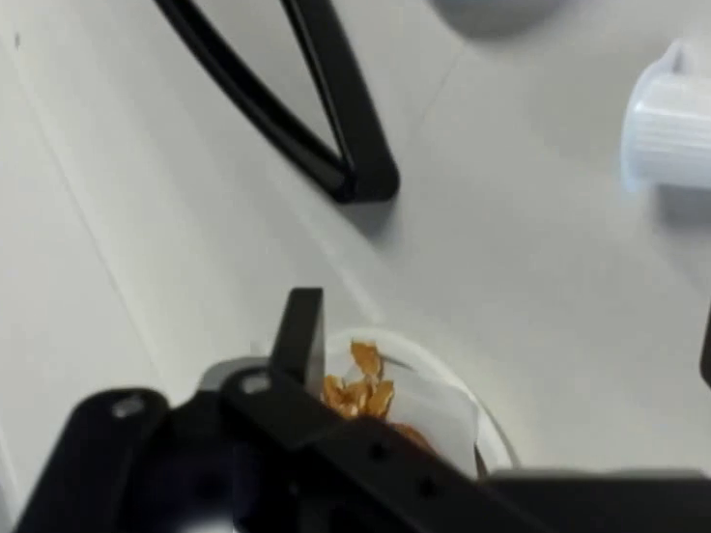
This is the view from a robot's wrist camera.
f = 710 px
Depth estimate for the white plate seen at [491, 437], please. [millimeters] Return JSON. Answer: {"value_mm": 276}
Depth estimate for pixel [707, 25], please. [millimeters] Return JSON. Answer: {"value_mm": 201}
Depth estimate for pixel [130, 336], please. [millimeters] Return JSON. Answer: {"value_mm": 515}
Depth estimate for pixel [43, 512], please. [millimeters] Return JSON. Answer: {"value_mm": 90}
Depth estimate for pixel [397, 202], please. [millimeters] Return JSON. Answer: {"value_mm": 311}
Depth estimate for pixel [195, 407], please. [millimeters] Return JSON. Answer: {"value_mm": 120}
